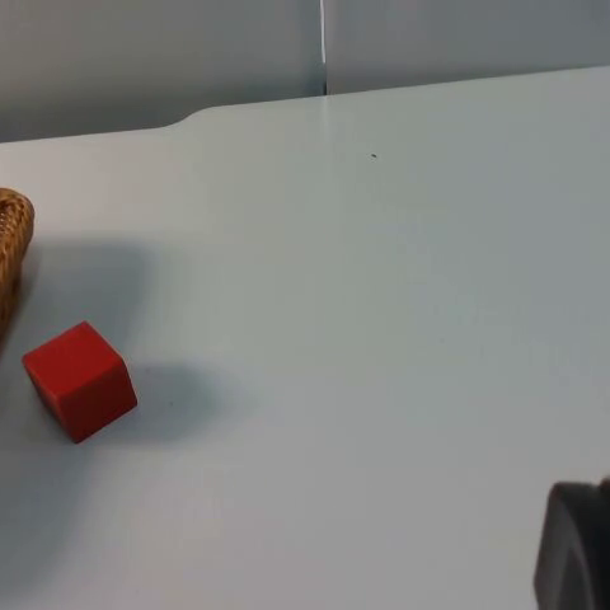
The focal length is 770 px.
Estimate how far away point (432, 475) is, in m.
0.488
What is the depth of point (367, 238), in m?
0.652
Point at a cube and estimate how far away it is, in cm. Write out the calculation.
Pixel: (80, 378)
Endpoints: (55, 338), (110, 422)
Span in the image = sqrt((110 - 55)^2 + (422 - 338)^2) = 100 px
Physical span: about 6.7 cm
Depth = focal length * physical span / span in the image = 770 * 6.7 / 100 = 51.6 cm
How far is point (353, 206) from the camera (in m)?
0.684
